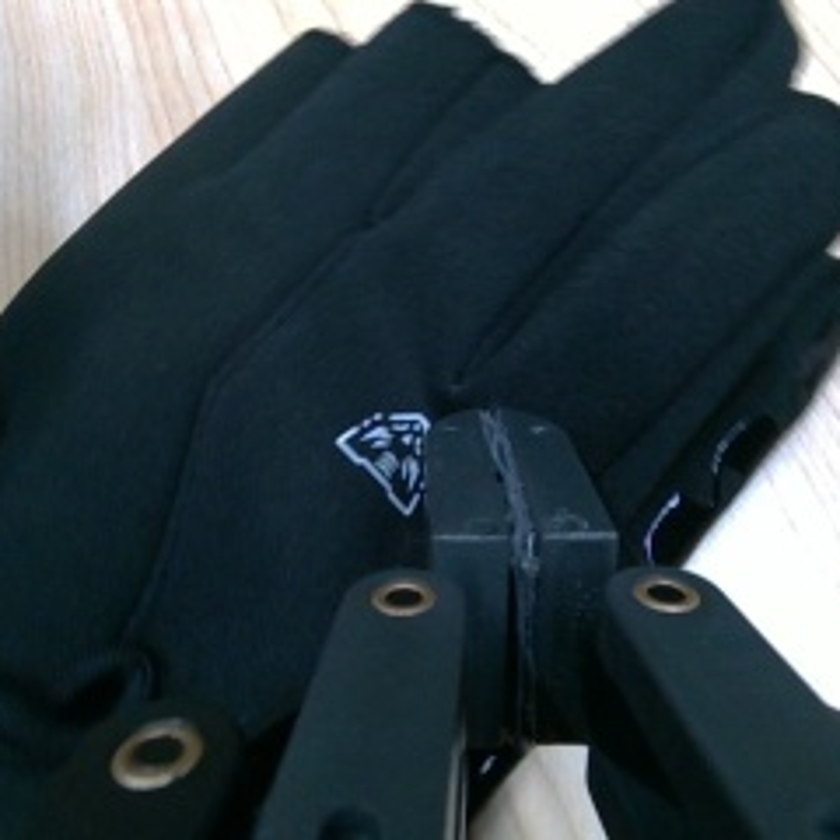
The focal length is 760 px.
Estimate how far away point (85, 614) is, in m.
0.10
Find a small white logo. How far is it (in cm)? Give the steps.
Pixel: (383, 446)
Edges: (373, 477), (430, 420)
Apparent size = √((430 - 373)² + (477 - 420)²) = 81 px
Physical size ≈ 1.2 cm
Depth = focal length · physical size / apparent size = 760 · 1.2 / 81 = 11.3 cm
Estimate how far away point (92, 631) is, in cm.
9.8
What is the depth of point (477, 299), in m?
0.12
